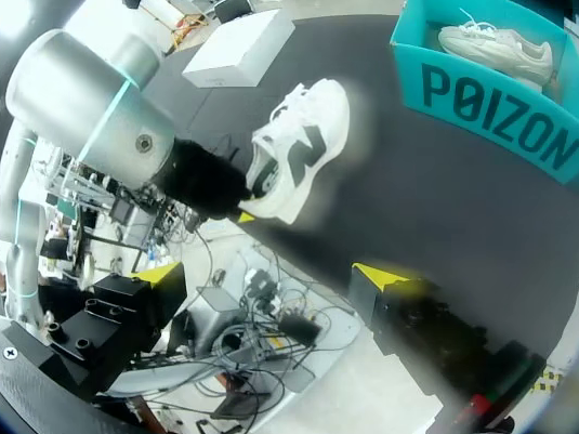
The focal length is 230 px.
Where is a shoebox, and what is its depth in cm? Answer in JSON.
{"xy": [242, 47], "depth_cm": 59.1}
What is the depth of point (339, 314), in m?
0.89
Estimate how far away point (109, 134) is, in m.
0.16
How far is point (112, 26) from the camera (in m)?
2.89
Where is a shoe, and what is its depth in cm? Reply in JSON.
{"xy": [303, 137], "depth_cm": 34.7}
